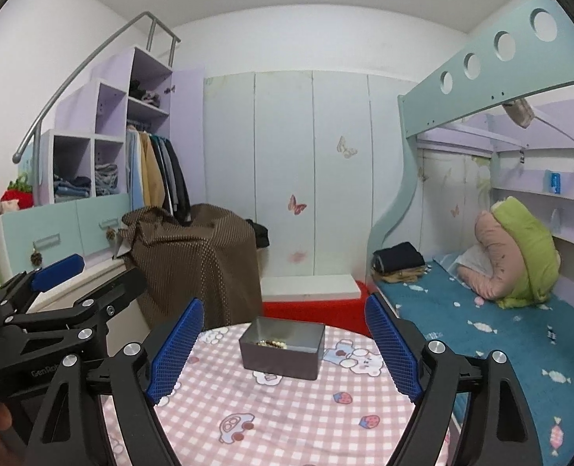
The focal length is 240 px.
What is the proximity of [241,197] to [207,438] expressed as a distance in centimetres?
152.9

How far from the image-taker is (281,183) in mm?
1626

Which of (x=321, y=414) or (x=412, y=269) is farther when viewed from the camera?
(x=412, y=269)

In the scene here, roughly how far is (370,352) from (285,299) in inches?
40.62

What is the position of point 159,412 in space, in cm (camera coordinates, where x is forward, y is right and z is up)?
(27.6, -20.8, -29.5)

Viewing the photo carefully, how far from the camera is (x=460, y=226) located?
1.579 m

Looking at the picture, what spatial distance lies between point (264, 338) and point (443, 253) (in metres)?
1.717

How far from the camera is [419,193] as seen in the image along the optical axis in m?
1.566

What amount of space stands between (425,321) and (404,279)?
1.485ft

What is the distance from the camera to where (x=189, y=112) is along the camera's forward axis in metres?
1.472

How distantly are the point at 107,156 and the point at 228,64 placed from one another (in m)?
1.097

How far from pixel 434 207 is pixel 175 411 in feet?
6.180

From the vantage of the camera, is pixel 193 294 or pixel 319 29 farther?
pixel 319 29

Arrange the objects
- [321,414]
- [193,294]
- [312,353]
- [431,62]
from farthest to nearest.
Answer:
[431,62] > [193,294] > [312,353] > [321,414]

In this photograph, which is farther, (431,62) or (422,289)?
(431,62)

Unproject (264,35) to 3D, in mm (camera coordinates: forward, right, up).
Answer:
(1398, -162, 1512)

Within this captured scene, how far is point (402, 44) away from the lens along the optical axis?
1349mm

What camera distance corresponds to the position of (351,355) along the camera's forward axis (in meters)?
0.437

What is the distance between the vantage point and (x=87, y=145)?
77.2 centimetres

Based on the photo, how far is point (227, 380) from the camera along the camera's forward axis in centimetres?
37.8

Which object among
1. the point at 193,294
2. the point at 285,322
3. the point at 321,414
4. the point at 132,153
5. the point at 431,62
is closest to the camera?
the point at 321,414

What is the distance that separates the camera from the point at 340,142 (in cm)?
154.6

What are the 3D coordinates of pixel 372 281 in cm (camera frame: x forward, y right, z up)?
(154.5, 57.4, -32.3)
